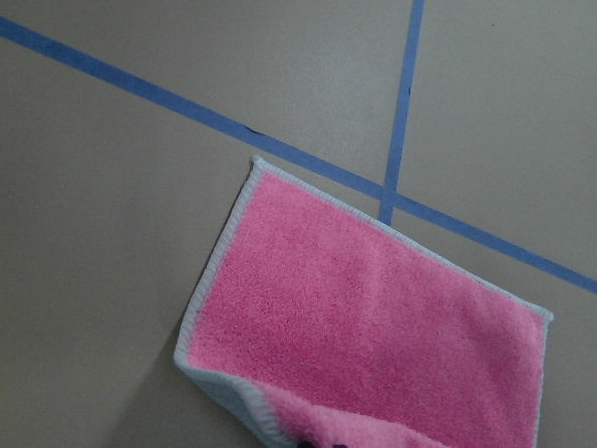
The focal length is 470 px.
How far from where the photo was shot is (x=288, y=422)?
0.591 ft

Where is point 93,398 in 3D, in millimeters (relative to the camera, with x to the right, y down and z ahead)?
(-94, 80, 212)

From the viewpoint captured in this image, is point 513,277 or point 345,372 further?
point 513,277

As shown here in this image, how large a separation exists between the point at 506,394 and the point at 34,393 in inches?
10.79

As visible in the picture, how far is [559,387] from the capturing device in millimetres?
331

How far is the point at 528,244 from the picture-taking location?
0.352 meters

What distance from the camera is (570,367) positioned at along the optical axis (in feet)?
1.113

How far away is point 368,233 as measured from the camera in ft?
0.957

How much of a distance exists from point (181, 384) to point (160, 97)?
15.3cm

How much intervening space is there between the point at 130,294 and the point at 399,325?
0.156 m

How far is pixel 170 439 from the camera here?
0.724 feet

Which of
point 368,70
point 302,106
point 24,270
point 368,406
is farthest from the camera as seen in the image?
point 368,70

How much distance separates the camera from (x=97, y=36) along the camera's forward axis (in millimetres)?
250

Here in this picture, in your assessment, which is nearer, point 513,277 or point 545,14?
point 513,277

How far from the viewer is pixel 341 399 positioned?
0.256m

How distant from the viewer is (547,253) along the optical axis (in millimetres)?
358

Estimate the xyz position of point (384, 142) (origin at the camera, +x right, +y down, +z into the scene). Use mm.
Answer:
(59, -56, 318)

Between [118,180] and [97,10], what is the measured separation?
9.8 centimetres

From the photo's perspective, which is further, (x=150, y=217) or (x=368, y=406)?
(x=368, y=406)

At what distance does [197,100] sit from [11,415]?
180mm

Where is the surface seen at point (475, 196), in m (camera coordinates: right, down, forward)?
(0.128, -0.020, 0.341)

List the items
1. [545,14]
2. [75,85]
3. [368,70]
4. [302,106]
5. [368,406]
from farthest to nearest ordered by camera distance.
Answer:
[545,14]
[368,70]
[302,106]
[368,406]
[75,85]

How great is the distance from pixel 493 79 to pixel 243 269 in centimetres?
26.7
